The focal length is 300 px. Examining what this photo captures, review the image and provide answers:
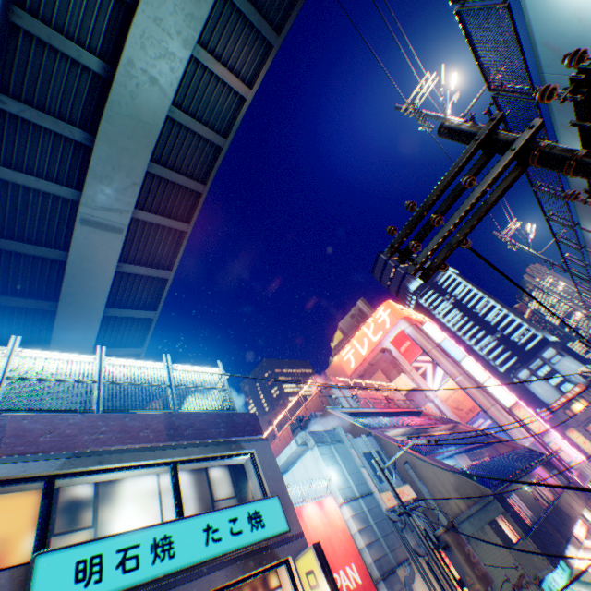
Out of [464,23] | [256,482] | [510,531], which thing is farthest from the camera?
[510,531]

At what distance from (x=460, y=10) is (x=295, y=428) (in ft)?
80.7

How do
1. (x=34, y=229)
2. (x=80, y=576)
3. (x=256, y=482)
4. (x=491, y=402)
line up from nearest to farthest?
1. (x=80, y=576)
2. (x=256, y=482)
3. (x=34, y=229)
4. (x=491, y=402)

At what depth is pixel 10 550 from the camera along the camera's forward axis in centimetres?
568

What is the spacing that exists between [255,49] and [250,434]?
17301mm

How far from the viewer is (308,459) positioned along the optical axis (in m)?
14.9

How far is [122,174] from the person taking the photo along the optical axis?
13.7m

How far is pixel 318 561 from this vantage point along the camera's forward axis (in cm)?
741

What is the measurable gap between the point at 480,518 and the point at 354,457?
22.5 ft

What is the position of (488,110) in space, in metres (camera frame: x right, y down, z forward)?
(6.18, -5.94, 9.48)

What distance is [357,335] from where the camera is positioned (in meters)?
48.3

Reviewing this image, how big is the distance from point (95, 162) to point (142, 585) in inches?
583

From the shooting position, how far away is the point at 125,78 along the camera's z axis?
11805 millimetres

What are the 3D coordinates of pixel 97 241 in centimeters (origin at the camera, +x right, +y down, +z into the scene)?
(-1001, -273, 1494)

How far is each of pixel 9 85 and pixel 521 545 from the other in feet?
96.0

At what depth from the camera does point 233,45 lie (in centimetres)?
1397

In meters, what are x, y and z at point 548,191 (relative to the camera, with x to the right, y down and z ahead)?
(8.69, -3.58, 10.17)

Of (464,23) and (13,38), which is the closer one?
(464,23)

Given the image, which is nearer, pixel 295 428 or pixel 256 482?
pixel 256 482

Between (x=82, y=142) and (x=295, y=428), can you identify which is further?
(x=295, y=428)

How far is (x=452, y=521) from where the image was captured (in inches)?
379

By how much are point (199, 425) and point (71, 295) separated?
1188 centimetres

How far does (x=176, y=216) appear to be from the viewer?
17641 millimetres
